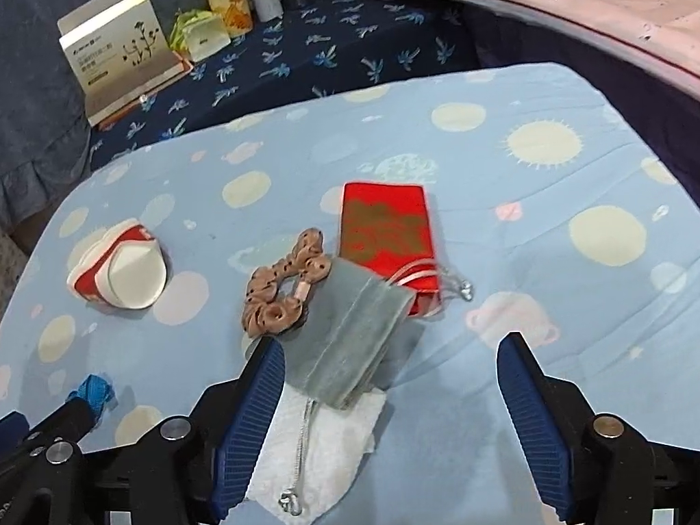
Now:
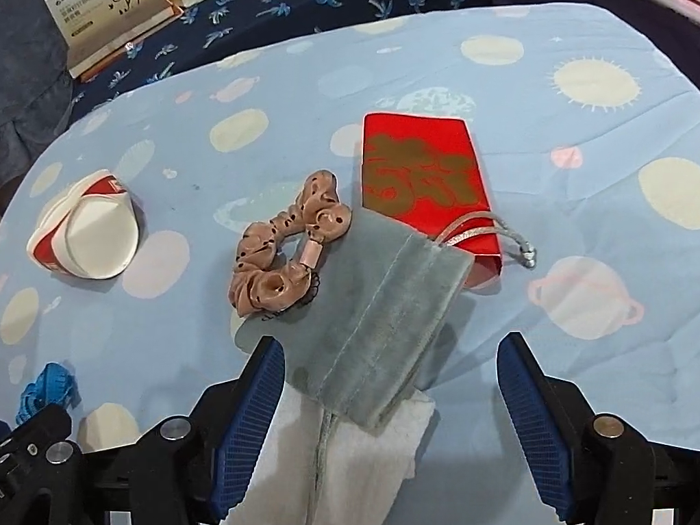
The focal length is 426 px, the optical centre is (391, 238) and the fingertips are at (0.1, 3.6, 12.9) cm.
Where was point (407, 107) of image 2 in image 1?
[383, 172]
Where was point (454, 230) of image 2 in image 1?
[403, 273]
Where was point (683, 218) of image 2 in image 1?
[605, 257]
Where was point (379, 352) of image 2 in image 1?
[345, 358]
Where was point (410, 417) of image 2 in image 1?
[368, 404]
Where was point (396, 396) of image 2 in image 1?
[356, 387]
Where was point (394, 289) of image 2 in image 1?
[357, 314]
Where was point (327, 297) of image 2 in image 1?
[313, 321]
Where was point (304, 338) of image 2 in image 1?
[296, 350]
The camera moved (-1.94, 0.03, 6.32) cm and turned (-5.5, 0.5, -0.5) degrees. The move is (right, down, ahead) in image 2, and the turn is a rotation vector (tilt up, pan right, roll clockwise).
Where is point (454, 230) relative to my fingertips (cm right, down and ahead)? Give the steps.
Match in image 1: (403, 273)
Lens distortion: small
With the camera's turn undone = (403, 273) rotated by (5.5, -0.5, 0.5) degrees = (399, 232)
Parallax in x = 399 - 454 = -55 px
Pixels from centre = 399 - 391 = 8 px
Depth = (focal length × move right - pixels from centre × move ahead) / parallax = (426 × (-1.94) - 8 × 6.32) / (-55) = (-826.44 - 50.56) / (-55) = -877 / (-55) = 15.9 cm
Right of the camera = (x - centre x) × depth / focal length = (454 - 391) × 15.9 / 426 = 2.4 cm
Down from the camera = (y - centre y) × depth / focal length = (230 - 238) × 15.9 / 426 = -0.3 cm
From the fingertips = (right, down, depth) - fingertips = (2.4, -0.3, 15.9) - (0.1, 3.6, 12.9) = (2.3, -3.9, 3.0) cm
Between the fingers? no
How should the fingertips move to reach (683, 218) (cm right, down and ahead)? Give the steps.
Match in image 1: (605, 257)
Lens distortion: too large to triangulate
Depth by eye ≈ 18.4 cm
Right of the camera ≈ 15.3 cm
Down from the camera ≈ -1.1 cm
From the fingertips = (right, down, depth) - fingertips = (15.3, -1.1, 18.4) - (0.1, 3.6, 12.9) = (15.2, -4.7, 5.5) cm
Between the fingers? no
